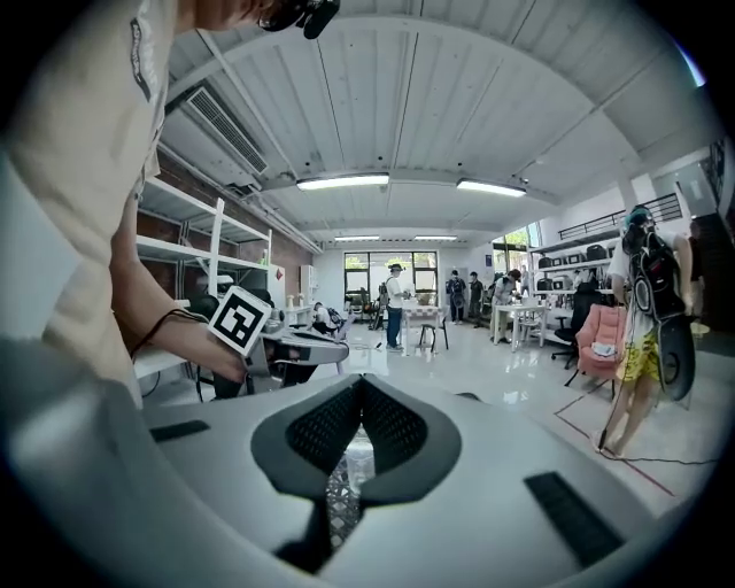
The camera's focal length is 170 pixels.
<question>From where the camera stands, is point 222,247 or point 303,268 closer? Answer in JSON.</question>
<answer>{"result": "point 222,247"}</answer>
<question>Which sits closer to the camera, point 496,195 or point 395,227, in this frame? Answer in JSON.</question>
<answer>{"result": "point 496,195"}</answer>
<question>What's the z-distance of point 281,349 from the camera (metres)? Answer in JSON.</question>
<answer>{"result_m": 0.22}</answer>
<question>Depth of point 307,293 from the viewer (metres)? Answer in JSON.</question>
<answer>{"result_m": 4.70}</answer>
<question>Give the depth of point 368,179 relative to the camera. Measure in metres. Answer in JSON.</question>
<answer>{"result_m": 2.01}</answer>
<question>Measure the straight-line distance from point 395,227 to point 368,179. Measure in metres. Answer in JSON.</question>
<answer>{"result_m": 2.33}</answer>
